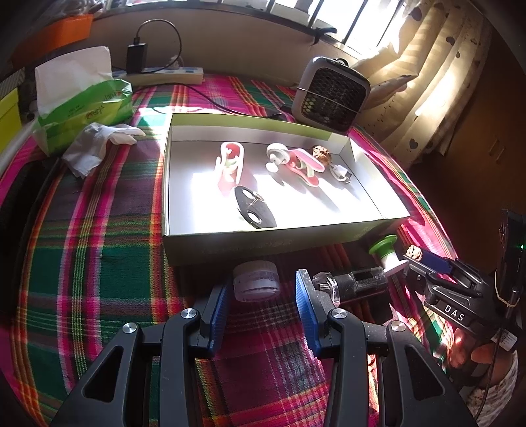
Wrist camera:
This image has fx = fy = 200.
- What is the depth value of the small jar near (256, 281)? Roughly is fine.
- about 11 centimetres
